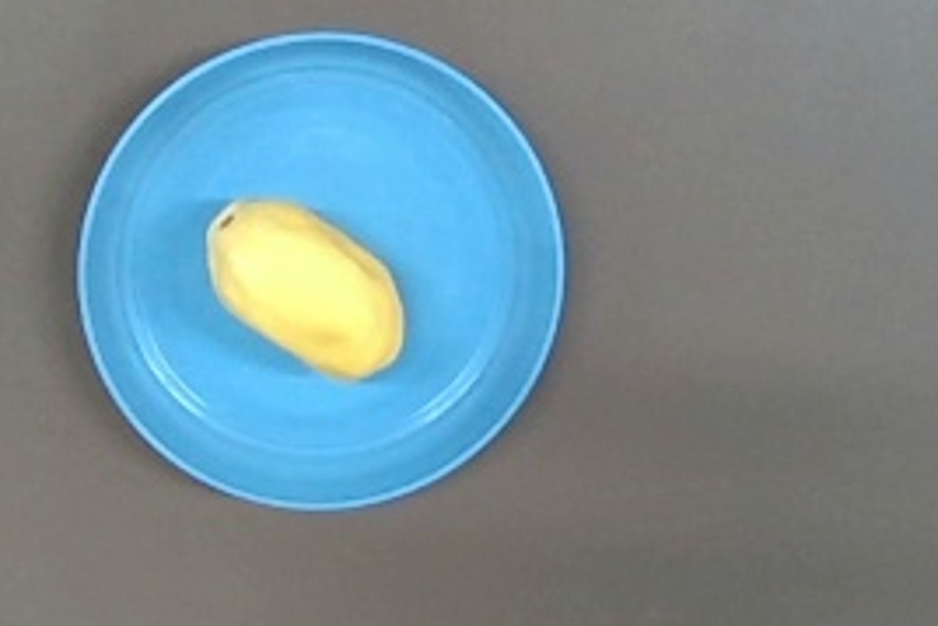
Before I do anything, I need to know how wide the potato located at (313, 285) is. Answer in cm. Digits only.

5.0

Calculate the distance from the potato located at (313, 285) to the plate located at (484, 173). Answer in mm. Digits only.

95

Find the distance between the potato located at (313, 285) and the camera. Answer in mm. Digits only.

516

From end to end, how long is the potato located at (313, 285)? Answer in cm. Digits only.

8.7

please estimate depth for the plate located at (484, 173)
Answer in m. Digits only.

0.559

